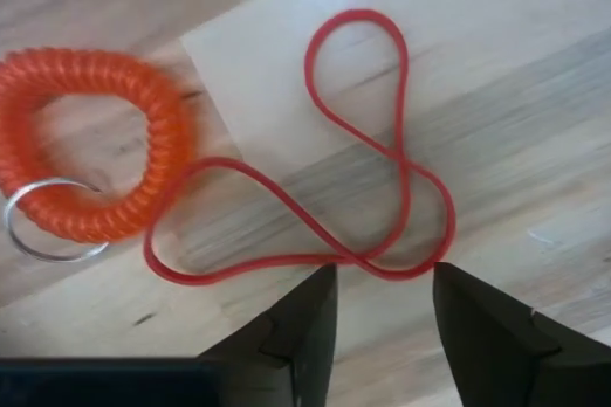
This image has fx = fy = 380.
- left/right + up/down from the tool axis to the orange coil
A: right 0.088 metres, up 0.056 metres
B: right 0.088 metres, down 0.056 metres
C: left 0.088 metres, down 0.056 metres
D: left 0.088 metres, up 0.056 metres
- D
